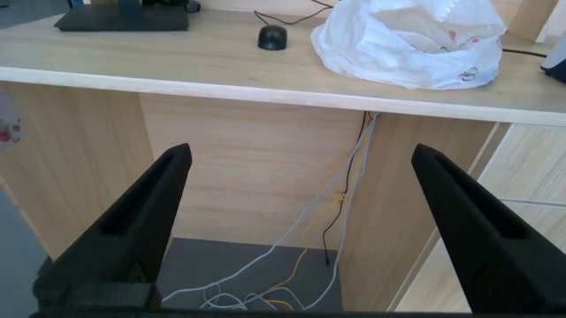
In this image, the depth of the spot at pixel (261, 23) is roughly 61.9cm.
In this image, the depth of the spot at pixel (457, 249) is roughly 10.0cm.
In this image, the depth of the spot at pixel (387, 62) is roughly 33.4cm.
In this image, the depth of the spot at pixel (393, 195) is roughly 68.6cm.
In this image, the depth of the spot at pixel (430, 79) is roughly 31.3cm.
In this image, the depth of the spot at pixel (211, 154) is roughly 95.7cm.
